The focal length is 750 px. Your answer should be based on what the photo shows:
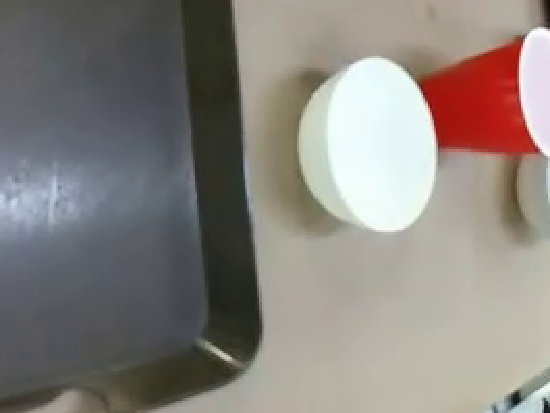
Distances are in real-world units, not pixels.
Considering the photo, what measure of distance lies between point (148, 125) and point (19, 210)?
0.310ft

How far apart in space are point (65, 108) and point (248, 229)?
4.92 inches

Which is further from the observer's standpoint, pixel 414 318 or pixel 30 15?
pixel 414 318

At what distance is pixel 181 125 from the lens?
17.28 inches

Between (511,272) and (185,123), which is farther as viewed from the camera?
(511,272)

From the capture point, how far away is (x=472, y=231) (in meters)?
0.681

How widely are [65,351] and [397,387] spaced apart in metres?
0.302

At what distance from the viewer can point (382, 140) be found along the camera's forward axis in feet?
1.694

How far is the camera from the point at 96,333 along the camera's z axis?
1.287ft

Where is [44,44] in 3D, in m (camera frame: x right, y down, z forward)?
(-0.120, -0.083, 0.372)

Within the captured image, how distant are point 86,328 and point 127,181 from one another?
8.4 cm

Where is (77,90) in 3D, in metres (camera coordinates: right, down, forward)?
(-0.105, -0.061, 0.388)

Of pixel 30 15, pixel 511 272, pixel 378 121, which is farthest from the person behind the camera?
pixel 511 272

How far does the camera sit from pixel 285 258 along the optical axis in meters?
0.501

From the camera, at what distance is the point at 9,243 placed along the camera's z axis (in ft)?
1.172

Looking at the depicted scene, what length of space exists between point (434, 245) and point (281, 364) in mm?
207

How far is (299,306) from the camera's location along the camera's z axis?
0.510 m

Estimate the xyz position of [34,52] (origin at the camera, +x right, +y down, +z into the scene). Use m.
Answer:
(-0.124, -0.078, 0.369)

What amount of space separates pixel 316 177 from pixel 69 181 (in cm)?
17.9

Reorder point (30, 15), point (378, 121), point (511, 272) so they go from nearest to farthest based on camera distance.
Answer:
1. point (30, 15)
2. point (378, 121)
3. point (511, 272)

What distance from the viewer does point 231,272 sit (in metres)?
0.440

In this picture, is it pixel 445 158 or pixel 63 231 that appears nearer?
pixel 63 231

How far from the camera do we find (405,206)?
0.525 metres
